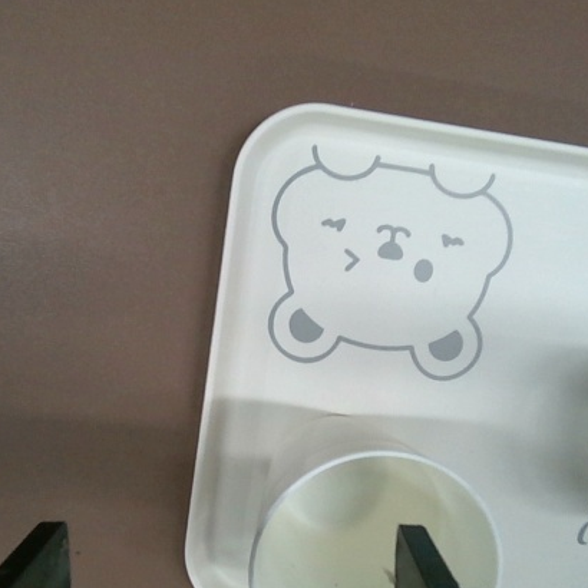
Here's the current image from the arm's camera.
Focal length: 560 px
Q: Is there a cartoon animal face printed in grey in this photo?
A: Yes, there is.
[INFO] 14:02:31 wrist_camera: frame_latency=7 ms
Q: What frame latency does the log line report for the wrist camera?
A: The log line reports a frame latency of 7 ms.
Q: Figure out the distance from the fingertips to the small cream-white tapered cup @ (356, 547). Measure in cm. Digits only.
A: 9.8
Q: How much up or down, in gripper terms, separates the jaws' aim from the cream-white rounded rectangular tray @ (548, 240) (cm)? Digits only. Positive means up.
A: 10.0
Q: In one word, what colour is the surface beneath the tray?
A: Brown
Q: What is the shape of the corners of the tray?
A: The corners of the tray are rounded.
